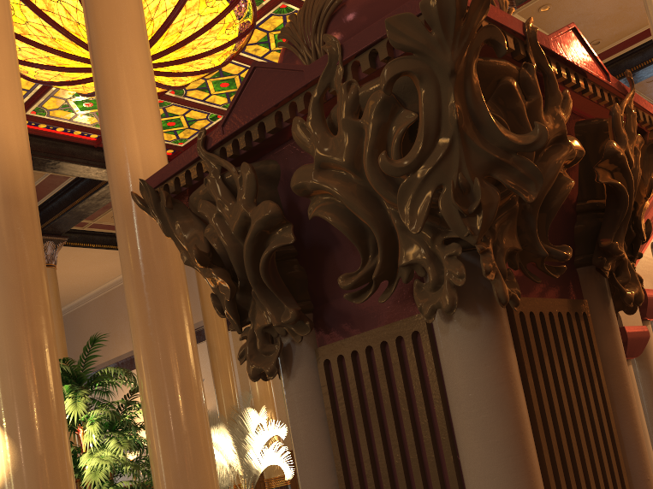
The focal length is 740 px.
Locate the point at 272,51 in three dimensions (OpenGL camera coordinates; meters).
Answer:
(-0.68, 2.39, -9.92)

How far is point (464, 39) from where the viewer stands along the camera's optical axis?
61cm

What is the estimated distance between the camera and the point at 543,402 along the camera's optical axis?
0.70 m

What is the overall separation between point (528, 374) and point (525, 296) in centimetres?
9

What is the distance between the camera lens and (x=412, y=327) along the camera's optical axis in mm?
714

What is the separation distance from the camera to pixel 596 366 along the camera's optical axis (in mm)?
810

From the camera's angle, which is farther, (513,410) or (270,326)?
(270,326)

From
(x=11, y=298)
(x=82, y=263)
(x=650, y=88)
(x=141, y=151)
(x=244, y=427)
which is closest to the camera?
(x=11, y=298)

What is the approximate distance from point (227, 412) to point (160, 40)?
5.51 meters

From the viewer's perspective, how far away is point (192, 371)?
424cm

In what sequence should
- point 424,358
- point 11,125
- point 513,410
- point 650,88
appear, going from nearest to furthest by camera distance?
point 513,410 → point 424,358 → point 11,125 → point 650,88

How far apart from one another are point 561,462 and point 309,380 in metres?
0.28

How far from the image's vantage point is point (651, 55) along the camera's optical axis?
1136 cm

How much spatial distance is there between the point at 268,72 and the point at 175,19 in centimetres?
786

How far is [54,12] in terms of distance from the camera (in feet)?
25.8

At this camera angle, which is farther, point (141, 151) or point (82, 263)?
point (82, 263)

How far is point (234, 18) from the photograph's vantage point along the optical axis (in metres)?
8.67

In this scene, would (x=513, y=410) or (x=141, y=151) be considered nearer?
(x=513, y=410)

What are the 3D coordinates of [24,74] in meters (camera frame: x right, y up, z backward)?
(-3.40, 1.87, -9.13)

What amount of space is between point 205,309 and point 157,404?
7.69m

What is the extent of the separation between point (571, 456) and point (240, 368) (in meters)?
15.1

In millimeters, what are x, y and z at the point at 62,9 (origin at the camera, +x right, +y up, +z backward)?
(-2531, 2213, -7832)

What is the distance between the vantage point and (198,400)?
13.8 ft
